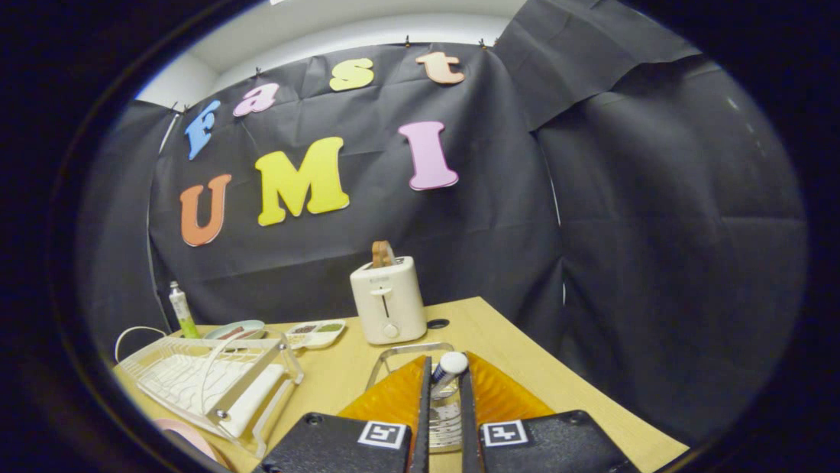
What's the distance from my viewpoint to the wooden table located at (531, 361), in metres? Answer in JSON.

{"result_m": 0.320}

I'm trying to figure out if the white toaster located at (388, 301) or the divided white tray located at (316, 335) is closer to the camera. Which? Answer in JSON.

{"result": "white toaster"}

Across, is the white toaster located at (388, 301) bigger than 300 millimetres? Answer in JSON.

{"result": false}

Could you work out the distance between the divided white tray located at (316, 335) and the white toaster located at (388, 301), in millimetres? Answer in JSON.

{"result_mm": 253}

